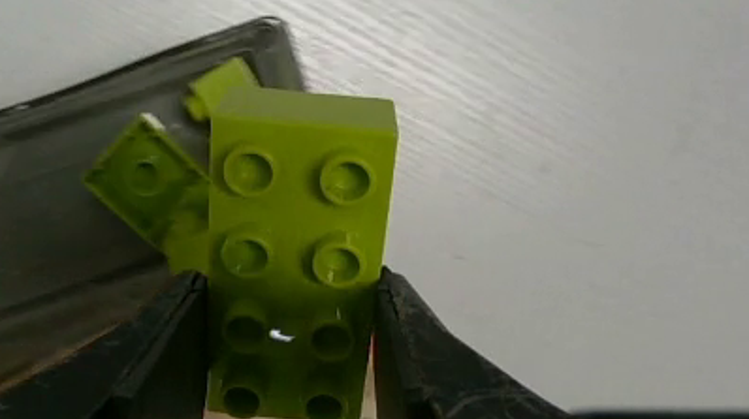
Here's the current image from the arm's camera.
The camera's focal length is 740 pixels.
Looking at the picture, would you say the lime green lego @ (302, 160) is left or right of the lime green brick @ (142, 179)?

Right.

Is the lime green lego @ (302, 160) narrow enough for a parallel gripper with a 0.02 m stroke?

No.

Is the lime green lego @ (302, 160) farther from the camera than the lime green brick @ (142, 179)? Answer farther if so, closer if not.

Closer.

